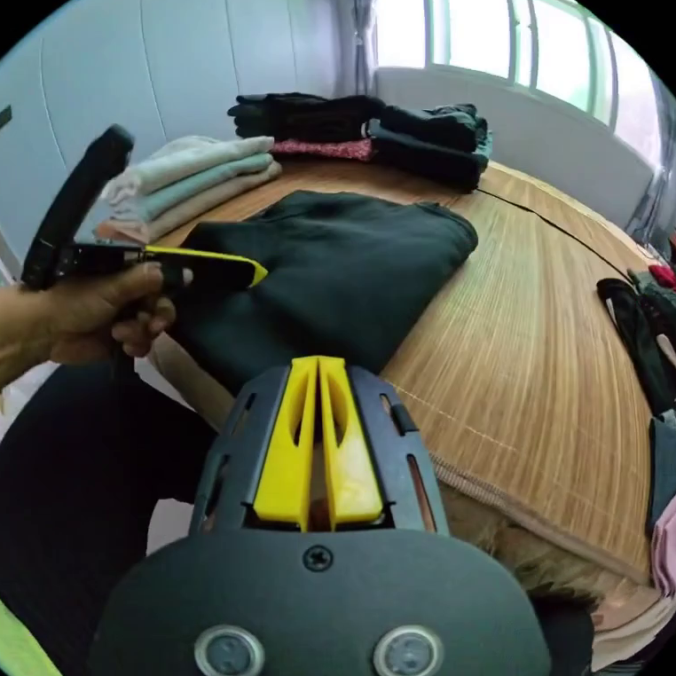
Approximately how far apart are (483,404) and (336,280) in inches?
6.95

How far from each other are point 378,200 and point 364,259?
0.208 meters

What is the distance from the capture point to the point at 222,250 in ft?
0.932

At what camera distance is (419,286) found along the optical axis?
244 mm

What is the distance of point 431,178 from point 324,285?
685mm

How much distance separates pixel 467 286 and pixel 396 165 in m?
0.619

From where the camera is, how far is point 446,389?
207 mm

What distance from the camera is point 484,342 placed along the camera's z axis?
9.63 inches

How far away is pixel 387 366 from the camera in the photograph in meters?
0.224

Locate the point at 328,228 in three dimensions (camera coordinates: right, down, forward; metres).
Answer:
(-0.011, -0.148, 0.322)

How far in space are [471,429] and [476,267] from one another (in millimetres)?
263

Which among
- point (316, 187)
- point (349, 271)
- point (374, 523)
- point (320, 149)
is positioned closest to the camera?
point (374, 523)

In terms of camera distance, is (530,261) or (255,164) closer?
(530,261)

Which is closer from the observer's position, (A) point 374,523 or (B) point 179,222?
(A) point 374,523

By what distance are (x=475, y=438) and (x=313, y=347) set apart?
0.501 feet

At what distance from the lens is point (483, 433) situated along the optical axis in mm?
178

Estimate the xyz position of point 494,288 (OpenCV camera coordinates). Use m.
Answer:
(0.219, -0.075, 0.310)

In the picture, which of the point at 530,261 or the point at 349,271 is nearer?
the point at 349,271

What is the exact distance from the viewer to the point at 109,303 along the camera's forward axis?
0.153 m

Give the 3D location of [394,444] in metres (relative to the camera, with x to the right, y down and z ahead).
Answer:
(0.019, 0.034, 0.074)

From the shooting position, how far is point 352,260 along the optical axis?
0.849 ft

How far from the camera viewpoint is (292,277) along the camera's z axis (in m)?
0.245

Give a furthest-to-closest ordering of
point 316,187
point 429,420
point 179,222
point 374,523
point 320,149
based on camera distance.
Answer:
1. point 320,149
2. point 316,187
3. point 179,222
4. point 429,420
5. point 374,523
